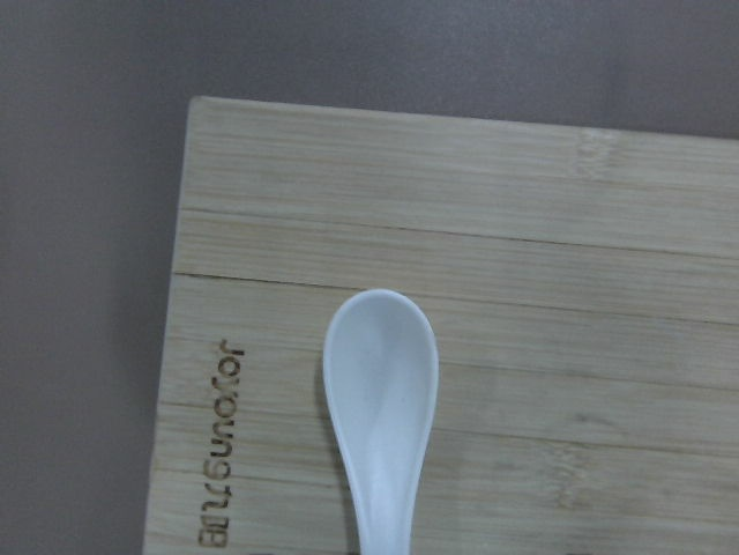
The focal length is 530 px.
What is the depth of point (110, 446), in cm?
19.7
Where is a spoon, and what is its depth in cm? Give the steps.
Location: (381, 359)
Edge pixels: (333, 422), (431, 422)
Apparent span = 431 − 333 = 98 px
Physical span ≈ 3.2 cm
Distance = focal length × physical span ÷ apparent span = 530 × 3.2 ÷ 98 = 17.3 cm
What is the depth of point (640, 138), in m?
0.185
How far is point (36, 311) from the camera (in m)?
0.199
